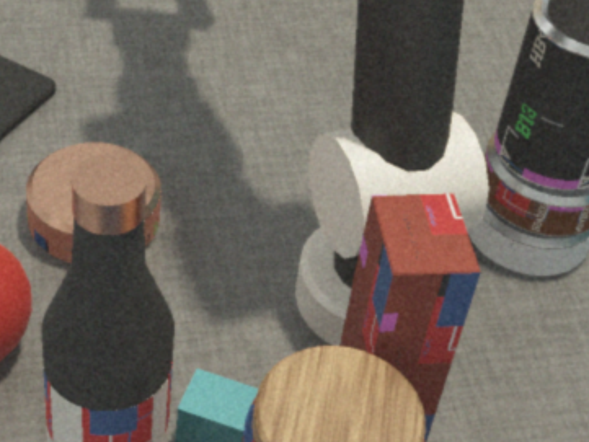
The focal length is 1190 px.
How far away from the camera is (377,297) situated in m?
0.550

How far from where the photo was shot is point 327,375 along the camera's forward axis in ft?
1.752

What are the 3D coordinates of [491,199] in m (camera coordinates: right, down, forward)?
(0.127, -0.014, 0.766)

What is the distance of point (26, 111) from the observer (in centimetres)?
83.4

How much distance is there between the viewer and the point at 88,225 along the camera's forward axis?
47.6cm

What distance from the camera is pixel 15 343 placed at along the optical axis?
0.666 meters

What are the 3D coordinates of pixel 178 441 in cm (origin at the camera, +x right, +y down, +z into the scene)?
(-6.3, 11.9, 65.1)

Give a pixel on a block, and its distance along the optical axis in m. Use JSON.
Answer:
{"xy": [212, 421], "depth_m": 0.628}

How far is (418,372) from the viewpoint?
577 millimetres

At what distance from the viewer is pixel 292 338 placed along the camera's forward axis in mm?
726

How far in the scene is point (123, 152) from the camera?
77.4 centimetres
